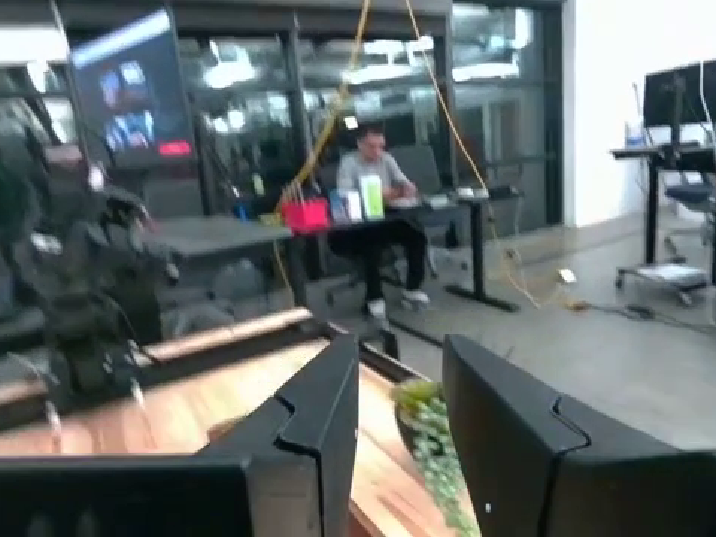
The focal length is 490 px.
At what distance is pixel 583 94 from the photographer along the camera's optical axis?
16.360 feet

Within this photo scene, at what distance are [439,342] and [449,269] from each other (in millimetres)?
1621

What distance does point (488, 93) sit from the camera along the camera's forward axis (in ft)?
16.012

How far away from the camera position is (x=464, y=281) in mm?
4068

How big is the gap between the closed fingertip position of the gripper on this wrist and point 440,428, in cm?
35.9

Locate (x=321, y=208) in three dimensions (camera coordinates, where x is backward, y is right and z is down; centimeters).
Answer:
(-255.7, -19.1, -31.9)

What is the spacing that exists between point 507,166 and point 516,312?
7.767ft

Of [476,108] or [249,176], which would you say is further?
[476,108]

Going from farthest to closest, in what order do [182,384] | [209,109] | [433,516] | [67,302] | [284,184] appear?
[284,184], [209,109], [182,384], [67,302], [433,516]

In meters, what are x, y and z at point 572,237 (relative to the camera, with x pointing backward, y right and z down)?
(-5.097, 2.276, -0.324)

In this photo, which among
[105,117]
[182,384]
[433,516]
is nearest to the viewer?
[433,516]

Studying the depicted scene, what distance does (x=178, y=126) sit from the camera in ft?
3.589

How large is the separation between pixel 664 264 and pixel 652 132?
98.2 centimetres

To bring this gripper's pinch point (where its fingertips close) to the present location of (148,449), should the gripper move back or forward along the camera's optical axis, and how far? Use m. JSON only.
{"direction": "forward", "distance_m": 0.462}

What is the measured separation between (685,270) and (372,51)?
9.863 feet

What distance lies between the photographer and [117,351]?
0.717 m

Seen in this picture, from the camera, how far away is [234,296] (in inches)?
144.11

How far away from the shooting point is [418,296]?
3.513 m

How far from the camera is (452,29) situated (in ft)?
14.818

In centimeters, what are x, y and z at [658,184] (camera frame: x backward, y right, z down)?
(-336.0, 211.9, -59.4)

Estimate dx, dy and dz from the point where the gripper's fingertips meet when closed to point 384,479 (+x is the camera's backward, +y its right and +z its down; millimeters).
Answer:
(-369, 15, 191)

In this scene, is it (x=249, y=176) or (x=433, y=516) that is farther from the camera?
(x=249, y=176)

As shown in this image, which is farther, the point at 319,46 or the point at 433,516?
the point at 319,46

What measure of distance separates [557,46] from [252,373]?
5.464m

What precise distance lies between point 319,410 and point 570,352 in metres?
2.843

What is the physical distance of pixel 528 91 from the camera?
506.7 centimetres

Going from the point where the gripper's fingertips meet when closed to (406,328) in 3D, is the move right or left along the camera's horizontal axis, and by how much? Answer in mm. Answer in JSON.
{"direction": "right", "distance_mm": 312}
